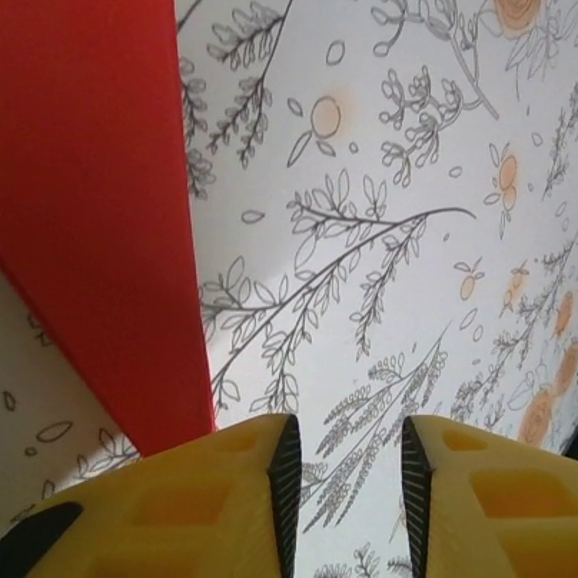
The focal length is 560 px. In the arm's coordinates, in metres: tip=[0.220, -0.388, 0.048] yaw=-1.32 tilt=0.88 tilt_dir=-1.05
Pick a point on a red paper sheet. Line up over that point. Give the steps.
Red paper sheet: pixel (29, 80)
Spot straight below the gripper: (230, 379)
Gap right in the image ~ -0.032 m
Gap up in the image ~ 0.059 m
Image right, in the arm's axes = (cos(yaw), sin(yaw)) = (cos(-1.32), sin(-1.32)) = (0.248, -0.969)
Image up, in the arm's axes = (-sin(yaw), cos(yaw)) = (0.969, 0.248)
Move = gap right * image right + gap up * image up = -0.032 * (0.248, -0.969) + 0.059 * (0.969, 0.248) = (0.049, 0.046) m
New position = tip + move = (0.220, -0.388) + (0.049, 0.046) = (0.269, -0.342) m
Distance to move = sqrt(0.049**2 + 0.046**2) = 0.067 m
Lined up to begin with (within 0.02 m)? 0.067 >= 0.02, so no
